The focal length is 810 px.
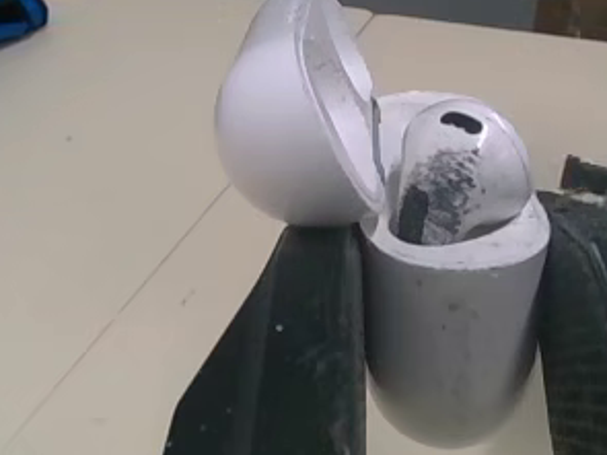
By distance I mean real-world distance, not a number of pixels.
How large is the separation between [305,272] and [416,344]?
0.050 ft

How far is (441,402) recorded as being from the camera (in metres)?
0.09

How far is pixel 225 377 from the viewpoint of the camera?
0.221 ft

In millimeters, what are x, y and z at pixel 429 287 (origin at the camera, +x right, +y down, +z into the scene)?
(12, 6, 77)

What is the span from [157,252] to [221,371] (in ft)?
1.03

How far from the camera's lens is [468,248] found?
78 mm

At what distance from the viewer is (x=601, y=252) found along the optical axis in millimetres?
74

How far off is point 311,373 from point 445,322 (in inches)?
0.76

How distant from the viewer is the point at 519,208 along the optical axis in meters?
0.08

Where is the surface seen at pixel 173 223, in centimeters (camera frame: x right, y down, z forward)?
(-6.1, -0.2, 39.5)

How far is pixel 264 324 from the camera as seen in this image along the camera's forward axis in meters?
0.07

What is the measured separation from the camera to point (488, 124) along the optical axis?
8.4cm

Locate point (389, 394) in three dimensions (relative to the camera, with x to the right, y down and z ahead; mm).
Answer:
(9, 18, 87)

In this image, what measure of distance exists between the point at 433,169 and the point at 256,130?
1.9cm

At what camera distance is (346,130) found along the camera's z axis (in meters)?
0.08

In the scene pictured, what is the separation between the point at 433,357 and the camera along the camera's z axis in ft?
0.27
